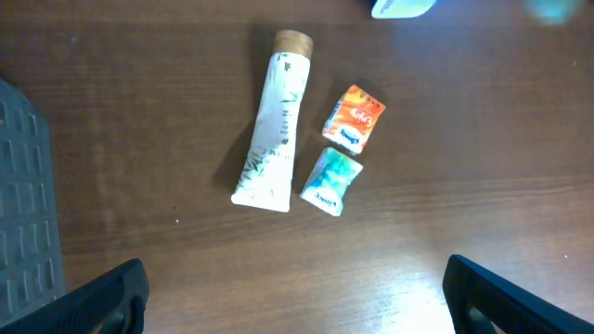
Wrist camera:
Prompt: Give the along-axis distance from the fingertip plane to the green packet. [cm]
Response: Looks like 25.7 cm.

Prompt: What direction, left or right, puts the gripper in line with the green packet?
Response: The answer is right.

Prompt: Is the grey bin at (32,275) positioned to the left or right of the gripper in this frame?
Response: I'm going with left.

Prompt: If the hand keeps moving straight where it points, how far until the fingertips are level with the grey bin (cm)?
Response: About 12.3 cm along the axis.

